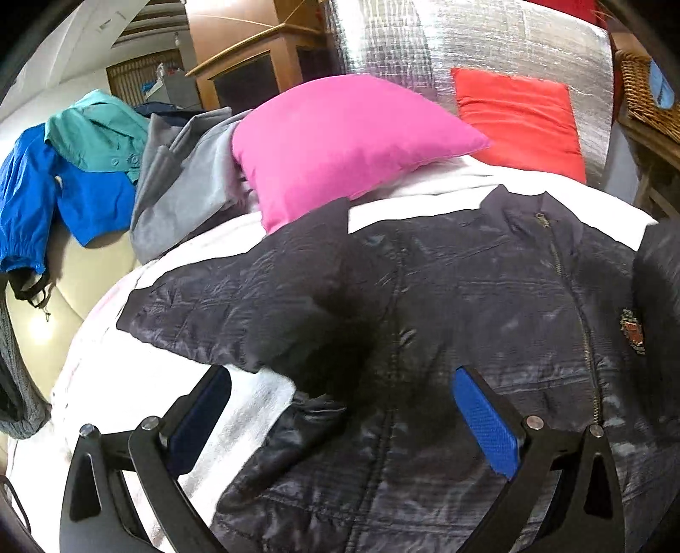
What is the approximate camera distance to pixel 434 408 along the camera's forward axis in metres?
0.158

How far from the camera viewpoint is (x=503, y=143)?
49.2 cm

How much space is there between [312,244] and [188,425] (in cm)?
16.8

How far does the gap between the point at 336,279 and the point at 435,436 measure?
127 millimetres

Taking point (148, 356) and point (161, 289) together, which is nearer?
point (148, 356)

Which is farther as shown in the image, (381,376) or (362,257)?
(362,257)

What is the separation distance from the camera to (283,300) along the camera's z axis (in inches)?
6.59

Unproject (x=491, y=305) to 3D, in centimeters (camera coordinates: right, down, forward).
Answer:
(13.5, 1.2, 20.5)

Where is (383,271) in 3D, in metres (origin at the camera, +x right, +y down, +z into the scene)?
(0.044, -0.020, 0.259)

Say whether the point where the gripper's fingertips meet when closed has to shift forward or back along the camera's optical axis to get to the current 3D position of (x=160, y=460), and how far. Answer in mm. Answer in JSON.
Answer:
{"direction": "back", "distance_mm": 83}

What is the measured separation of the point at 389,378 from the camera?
0.597 feet

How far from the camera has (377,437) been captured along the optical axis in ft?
0.489

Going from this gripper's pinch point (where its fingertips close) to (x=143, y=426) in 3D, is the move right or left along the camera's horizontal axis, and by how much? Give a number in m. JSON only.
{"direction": "left", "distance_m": 0.064}

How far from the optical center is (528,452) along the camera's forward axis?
1.87 inches

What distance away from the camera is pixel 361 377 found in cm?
18.5

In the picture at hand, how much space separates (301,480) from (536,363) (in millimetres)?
188

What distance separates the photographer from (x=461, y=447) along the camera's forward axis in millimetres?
132

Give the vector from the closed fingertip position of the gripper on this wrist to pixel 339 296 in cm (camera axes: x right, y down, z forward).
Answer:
(0.0, -3.1, 5.1)

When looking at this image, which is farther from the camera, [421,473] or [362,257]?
[362,257]

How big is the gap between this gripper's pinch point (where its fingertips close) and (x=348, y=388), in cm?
5.1

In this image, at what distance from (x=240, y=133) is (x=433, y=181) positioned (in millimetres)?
376

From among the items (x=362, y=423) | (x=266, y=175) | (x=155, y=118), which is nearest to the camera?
(x=362, y=423)

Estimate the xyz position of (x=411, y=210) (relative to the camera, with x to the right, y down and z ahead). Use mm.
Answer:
(106, -121, 365)

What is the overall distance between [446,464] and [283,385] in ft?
0.455

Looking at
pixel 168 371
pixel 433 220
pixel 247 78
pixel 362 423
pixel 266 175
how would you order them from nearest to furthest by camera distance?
pixel 362 423, pixel 168 371, pixel 433 220, pixel 266 175, pixel 247 78

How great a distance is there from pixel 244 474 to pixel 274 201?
334 mm

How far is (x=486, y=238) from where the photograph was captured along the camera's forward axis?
26.1cm
